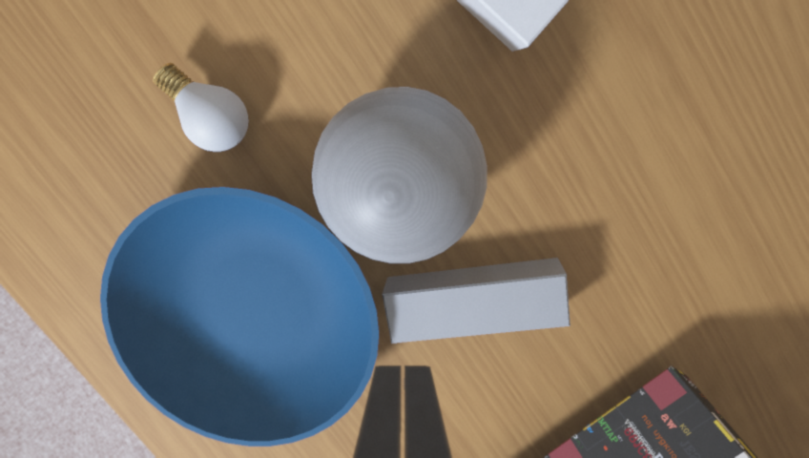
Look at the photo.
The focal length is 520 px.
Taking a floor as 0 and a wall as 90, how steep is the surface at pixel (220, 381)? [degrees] 36
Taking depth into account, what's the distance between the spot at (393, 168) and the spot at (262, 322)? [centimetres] 13.1
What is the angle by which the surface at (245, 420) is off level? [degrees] 55
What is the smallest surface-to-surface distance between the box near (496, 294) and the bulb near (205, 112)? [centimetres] 9.0
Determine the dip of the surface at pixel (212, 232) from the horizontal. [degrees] 28
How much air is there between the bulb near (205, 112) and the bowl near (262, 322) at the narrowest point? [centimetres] 1.7
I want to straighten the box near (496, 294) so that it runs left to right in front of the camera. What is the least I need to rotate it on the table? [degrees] 9
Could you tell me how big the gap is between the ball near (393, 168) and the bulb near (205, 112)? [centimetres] 3.9
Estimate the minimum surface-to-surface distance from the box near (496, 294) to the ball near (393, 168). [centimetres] 2.2
